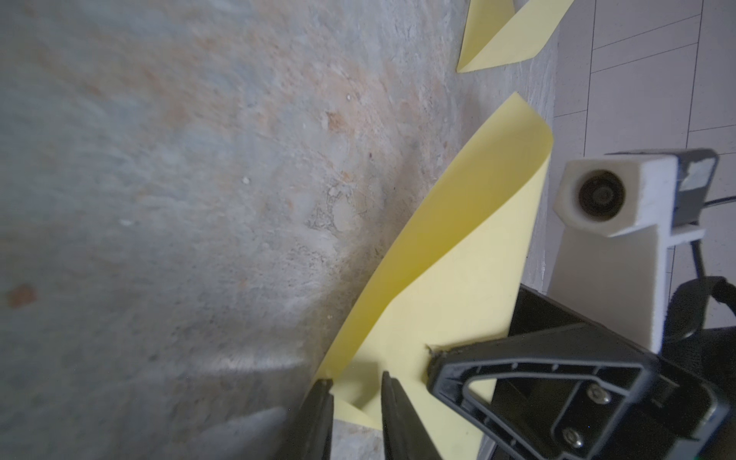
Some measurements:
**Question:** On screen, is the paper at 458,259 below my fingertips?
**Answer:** No.

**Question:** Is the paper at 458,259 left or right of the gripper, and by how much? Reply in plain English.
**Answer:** The horizontal offset in the image from the tool tip to the paper at 458,259 is 39 mm to the right.

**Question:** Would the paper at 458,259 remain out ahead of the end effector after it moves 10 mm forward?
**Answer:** Yes.

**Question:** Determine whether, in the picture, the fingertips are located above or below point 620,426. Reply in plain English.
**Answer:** The fingertips appear above point 620,426 in the picture.

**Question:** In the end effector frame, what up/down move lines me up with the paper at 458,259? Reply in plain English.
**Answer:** Relative to where the jaws point in the wrist view, the paper at 458,259 is 36 mm up.

